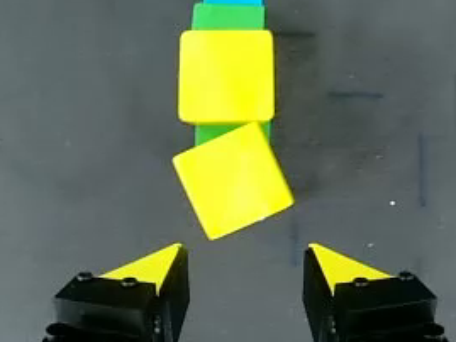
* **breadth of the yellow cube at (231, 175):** 3 cm
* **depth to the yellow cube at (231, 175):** 11 cm
